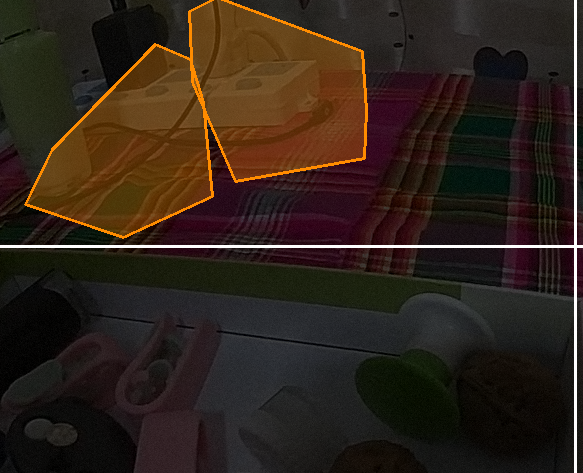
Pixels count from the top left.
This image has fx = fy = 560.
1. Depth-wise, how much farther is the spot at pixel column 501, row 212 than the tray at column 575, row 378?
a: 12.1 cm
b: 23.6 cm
a
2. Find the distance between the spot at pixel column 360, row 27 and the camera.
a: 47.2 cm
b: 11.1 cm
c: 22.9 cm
a
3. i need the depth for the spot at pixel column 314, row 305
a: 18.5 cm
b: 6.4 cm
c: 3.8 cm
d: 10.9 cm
a
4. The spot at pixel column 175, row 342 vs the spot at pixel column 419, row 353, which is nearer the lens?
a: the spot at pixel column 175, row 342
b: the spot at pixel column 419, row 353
b
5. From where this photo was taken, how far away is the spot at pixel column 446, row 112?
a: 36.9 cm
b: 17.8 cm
a
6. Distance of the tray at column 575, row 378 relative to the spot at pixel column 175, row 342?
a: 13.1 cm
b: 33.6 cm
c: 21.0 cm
a
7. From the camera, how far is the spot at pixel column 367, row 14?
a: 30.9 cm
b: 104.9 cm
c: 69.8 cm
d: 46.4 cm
d
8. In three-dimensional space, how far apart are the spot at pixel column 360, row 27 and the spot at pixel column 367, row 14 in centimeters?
1.4 cm
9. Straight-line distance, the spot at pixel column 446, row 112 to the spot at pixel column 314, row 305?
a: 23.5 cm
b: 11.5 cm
a
